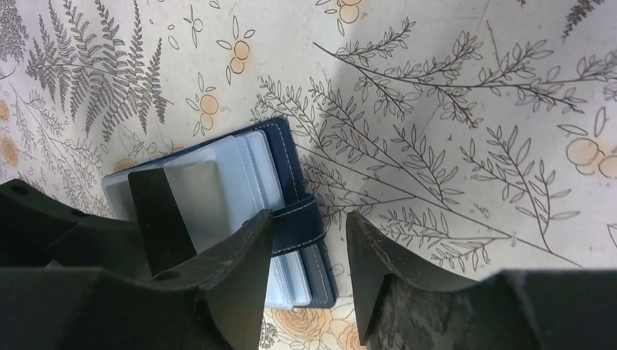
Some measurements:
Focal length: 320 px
[request] What is the distance between the camera and the surface at [539, 60]?
[reply] 11 cm
[request] What is the distance between the camera and the surface at [543, 144]?
[reply] 11 cm
[request] What is the distance between the camera and the surface at [202, 214]?
[reply] 18 cm
[request] What is the distance between the camera and the surface at [180, 282]?
[reply] 7 cm
[request] What is the distance between the camera and the surface at [425, 45]?
[reply] 12 cm
